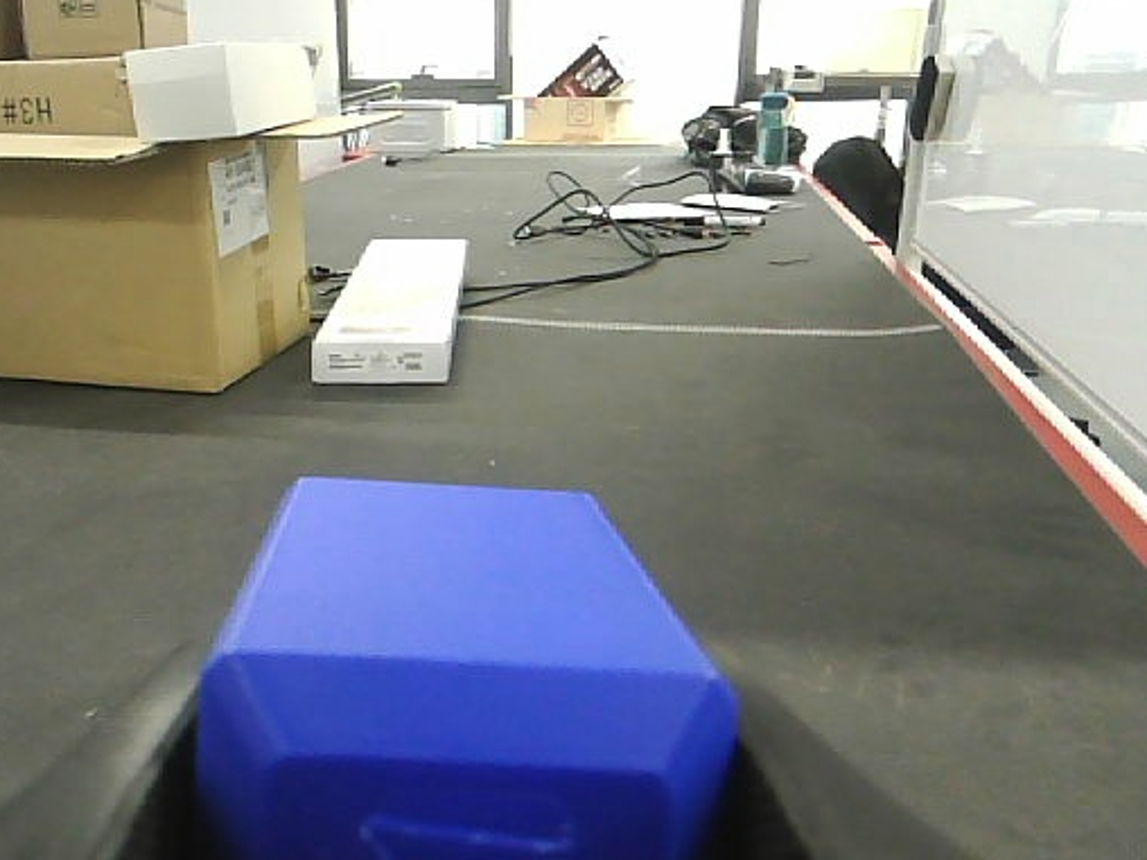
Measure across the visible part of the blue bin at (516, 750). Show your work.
Actual span ≈ 4.5 cm
Edge pixels: (199, 750), (730, 750)
Span in the image = 730 − 199 = 531 px
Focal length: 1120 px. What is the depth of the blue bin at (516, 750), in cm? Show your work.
Distance = focal length × actual span / span in the image = 1120 × 4.5 / 531 = 9.5 cm
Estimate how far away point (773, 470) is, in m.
0.90
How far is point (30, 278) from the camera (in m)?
1.10
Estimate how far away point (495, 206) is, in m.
2.30
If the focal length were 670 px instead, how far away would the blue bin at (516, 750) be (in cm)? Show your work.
Distance = focal length × actual span / span in the image = 670 × 4.5 / 531 = 5.7 cm
